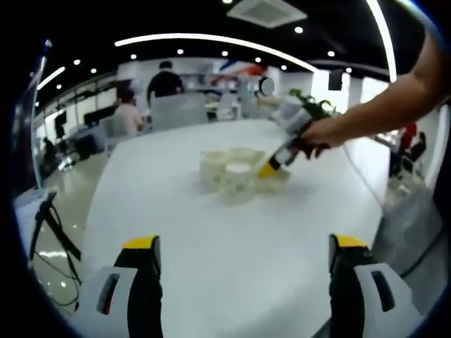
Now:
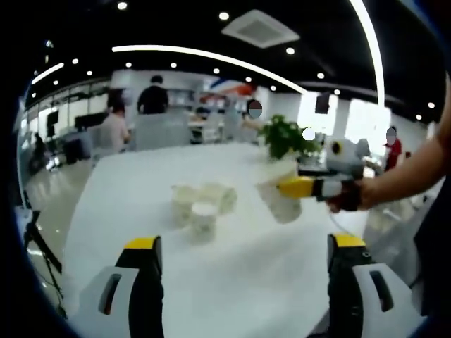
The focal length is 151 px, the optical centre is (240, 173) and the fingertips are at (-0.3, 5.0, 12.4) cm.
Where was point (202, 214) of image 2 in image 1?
[237, 171]
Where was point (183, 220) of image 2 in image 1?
[215, 183]
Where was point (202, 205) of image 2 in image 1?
[235, 164]
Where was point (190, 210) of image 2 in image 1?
[223, 169]
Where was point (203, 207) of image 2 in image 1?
[236, 166]
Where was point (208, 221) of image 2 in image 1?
[243, 179]
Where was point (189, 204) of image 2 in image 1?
[221, 165]
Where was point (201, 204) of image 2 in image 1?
[234, 164]
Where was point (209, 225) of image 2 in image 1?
[244, 184]
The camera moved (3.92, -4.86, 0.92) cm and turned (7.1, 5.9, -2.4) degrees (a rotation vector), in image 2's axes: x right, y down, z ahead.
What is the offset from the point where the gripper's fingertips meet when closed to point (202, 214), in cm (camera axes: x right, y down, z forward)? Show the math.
In image 1: (237, 171)
Lens distortion: too large to triangulate
Depth ≈ 28.6 cm
Right of the camera ≈ -7.5 cm
Down from the camera ≈ 8.2 cm
From the fingertips = (right, down, depth) - fingertips = (-7.5, 8.2, 28.6) - (-0.3, 5.0, 12.4) = (-7.2, 3.2, 16.2) cm
Between the fingers? no
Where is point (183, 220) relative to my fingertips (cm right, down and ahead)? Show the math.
In image 1: (215, 183)
Lens distortion: too large to triangulate
Depth ≈ 34.0 cm
Right of the camera ≈ -14.0 cm
Down from the camera ≈ 11.6 cm
From the fingertips = (right, down, depth) - fingertips = (-14.0, 11.6, 34.0) - (-0.3, 5.0, 12.4) = (-13.7, 6.6, 21.6) cm
Between the fingers? no
